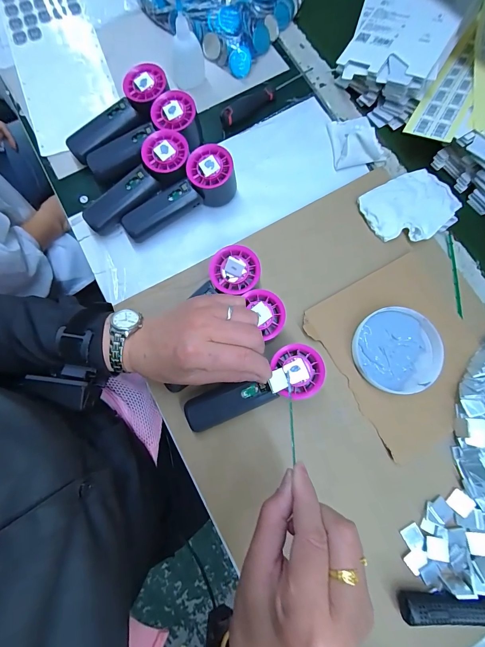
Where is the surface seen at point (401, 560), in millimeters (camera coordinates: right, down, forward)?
(170, 254, 328)

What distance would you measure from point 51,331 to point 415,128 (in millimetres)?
505

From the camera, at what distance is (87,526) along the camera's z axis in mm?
204

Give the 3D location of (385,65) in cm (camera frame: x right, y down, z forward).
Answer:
(19.7, -35.5, 42.1)

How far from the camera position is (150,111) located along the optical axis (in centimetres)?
39.0

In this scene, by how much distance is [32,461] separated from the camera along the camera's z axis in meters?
0.19

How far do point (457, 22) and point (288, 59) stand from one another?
0.746 ft

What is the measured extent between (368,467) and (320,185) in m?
0.36

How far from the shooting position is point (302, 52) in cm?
47.2

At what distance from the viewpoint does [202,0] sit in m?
0.44

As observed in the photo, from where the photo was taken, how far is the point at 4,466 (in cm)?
17.8

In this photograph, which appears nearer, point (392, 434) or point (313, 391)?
point (313, 391)

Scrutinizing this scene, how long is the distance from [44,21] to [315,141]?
0.48 metres

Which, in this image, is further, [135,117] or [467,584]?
[135,117]

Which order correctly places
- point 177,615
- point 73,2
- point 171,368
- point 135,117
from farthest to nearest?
point 177,615, point 73,2, point 135,117, point 171,368

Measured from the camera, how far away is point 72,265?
59.2 centimetres

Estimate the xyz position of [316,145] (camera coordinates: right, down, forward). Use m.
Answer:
(0.106, -0.255, 0.438)

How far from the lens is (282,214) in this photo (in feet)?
1.36

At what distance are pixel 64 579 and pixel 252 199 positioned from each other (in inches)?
16.43

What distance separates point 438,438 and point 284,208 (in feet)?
1.12

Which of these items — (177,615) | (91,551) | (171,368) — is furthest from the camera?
(177,615)

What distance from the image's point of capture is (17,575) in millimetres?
162
